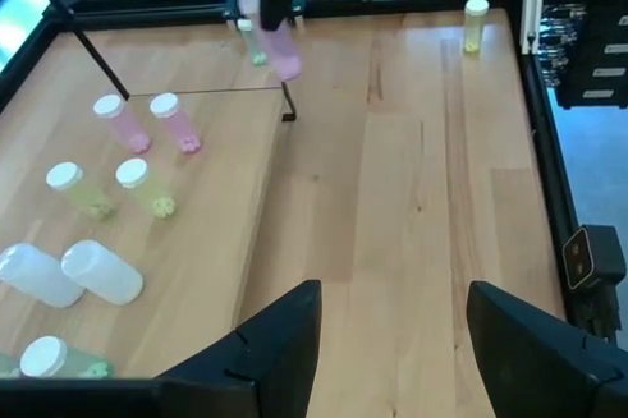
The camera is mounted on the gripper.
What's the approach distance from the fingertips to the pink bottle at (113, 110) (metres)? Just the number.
0.319

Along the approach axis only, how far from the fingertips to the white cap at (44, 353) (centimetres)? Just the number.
13.2

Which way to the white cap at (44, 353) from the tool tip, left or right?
left

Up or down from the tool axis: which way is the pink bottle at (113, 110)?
up

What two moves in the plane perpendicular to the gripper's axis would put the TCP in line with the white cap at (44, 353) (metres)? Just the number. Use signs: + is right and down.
(-0.220, 0.113)

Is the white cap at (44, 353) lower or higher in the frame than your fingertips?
lower

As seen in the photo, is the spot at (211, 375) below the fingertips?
yes

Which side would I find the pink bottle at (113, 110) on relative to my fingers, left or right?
left

